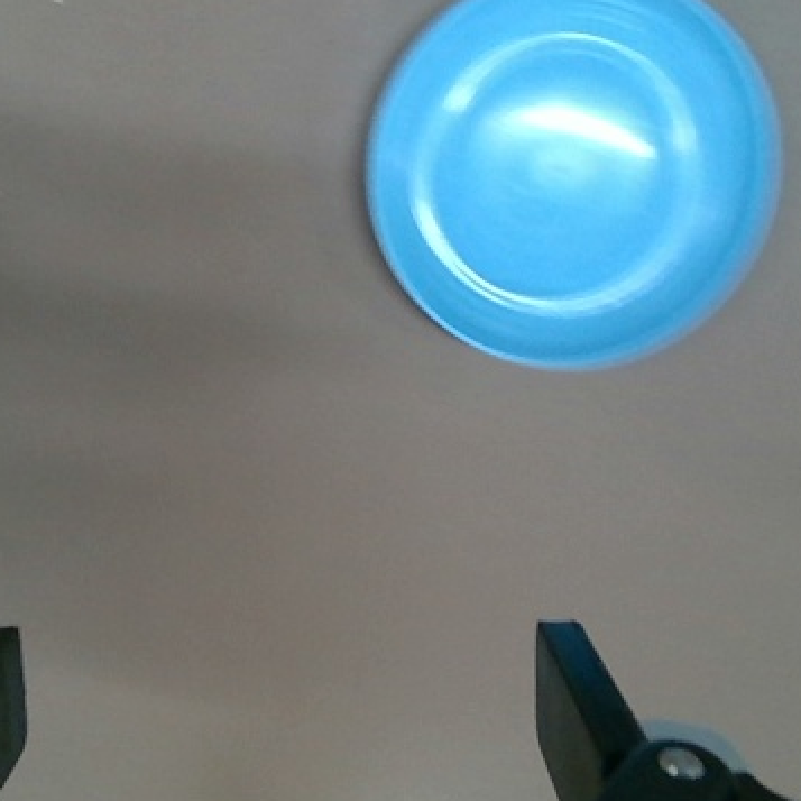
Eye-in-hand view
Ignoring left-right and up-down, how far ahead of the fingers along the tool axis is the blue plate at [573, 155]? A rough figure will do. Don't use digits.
Two hundred ninety-four millimetres.
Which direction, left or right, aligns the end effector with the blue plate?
Right.
